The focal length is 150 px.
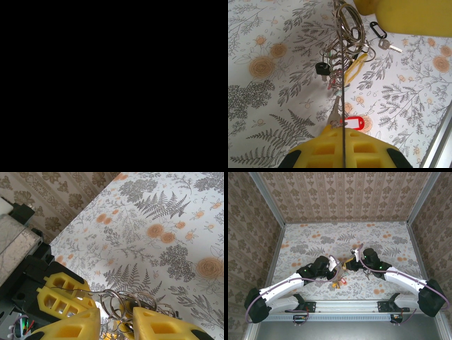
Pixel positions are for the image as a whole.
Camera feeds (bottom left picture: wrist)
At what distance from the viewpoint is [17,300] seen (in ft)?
0.401

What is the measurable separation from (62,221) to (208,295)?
24.20 inches

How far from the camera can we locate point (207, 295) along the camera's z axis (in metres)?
0.227

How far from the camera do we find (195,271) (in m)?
0.256

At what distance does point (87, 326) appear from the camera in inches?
2.69

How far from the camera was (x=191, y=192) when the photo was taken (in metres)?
0.355

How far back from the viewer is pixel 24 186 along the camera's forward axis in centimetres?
53.7

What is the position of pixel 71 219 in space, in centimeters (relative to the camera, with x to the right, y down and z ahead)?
(-18.4, -16.4, 68.4)

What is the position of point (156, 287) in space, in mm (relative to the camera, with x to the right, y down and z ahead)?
(84, 59, 278)

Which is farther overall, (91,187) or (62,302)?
(91,187)

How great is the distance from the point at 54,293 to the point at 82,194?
1.972 feet

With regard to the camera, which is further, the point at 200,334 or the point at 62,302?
the point at 62,302

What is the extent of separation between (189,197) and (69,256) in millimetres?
379

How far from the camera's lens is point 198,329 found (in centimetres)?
6.3

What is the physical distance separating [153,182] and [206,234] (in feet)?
0.856

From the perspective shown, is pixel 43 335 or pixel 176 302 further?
pixel 176 302

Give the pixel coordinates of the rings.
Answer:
(119, 305)

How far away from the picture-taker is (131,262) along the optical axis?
0.339 meters
